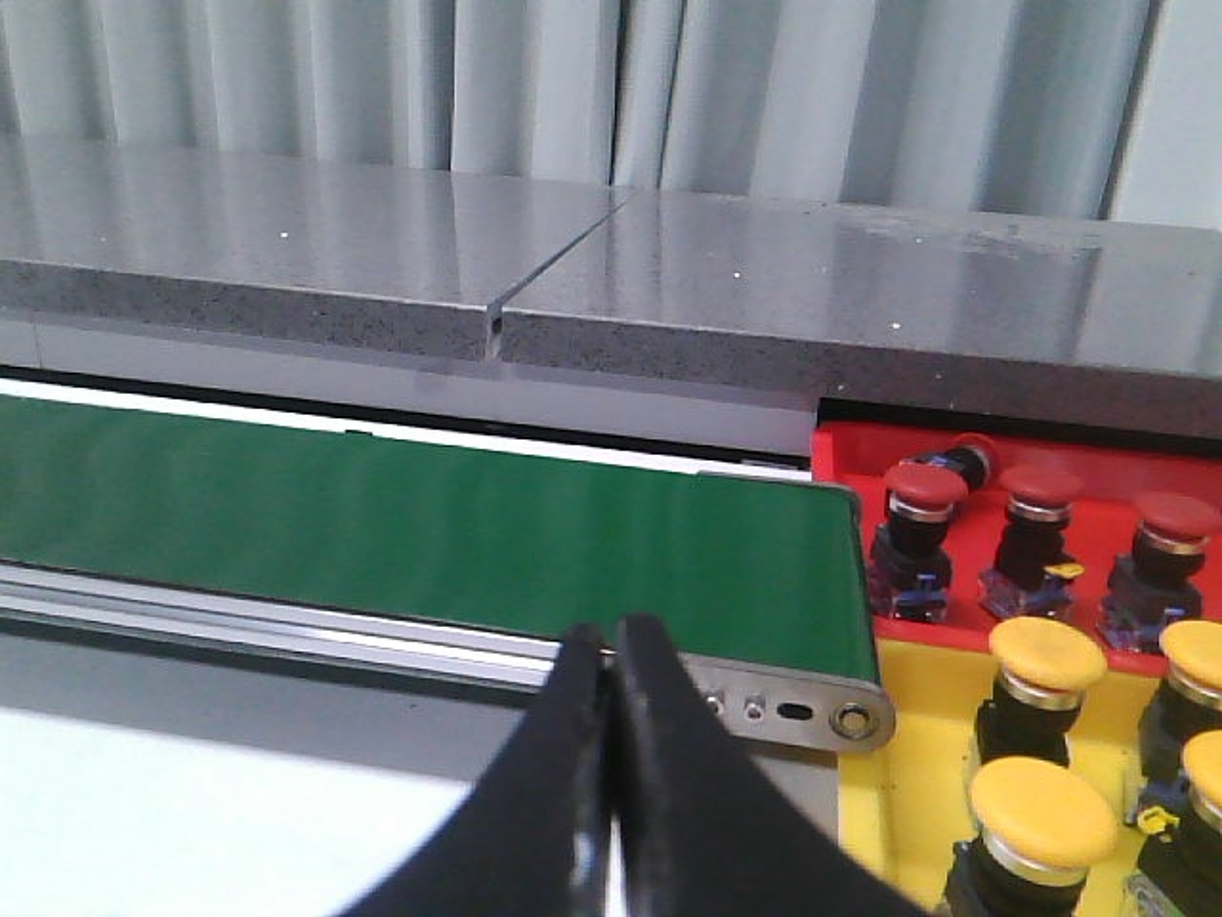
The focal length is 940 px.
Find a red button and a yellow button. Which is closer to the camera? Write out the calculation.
Red button: at (923, 486), depth ≈ 44.4 cm
Yellow button: at (1037, 807), depth ≈ 26.0 cm
Compare the depths: 26.0 < 44.4
Closer: yellow button
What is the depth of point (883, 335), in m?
0.617
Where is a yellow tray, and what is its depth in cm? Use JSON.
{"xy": [902, 791], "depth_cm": 36.9}
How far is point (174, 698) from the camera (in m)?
0.401
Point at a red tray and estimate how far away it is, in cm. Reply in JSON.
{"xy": [850, 449], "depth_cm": 63.0}
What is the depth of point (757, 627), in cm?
34.7
